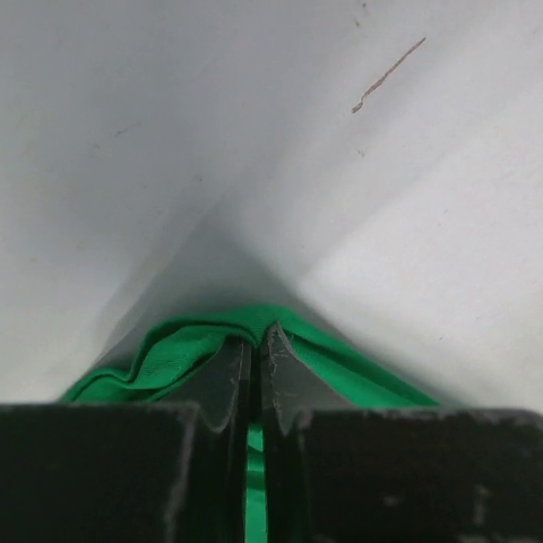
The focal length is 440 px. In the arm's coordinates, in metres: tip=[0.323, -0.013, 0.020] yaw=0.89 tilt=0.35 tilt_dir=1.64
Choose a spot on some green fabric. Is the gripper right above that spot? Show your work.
Green fabric: pixel (182, 342)
Where the gripper would land: (245, 303)
Gap right in the image ≈ -0.024 m
Gap up in the image ≈ -0.004 m
Image right, in the arm's axes = (cos(yaw), sin(yaw)) = (cos(0.89), sin(0.89)) = (0.629, 0.777)
Image up, in the arm's axes = (-sin(yaw), cos(yaw)) = (-0.777, 0.629)
Move = gap right · image right + gap up · image up = -0.024 · (0.629, 0.777) + (-0.004) · (-0.777, 0.629) = (-0.012, -0.021) m
Target = tip + move = (0.323, -0.013) + (-0.012, -0.021) = (0.311, -0.034) m
Length of the move = √((-0.012)² + (-0.021)²) = 0.024 m
Lined up (within 0.02 m)? 0.024 ≥ 0.02, so no
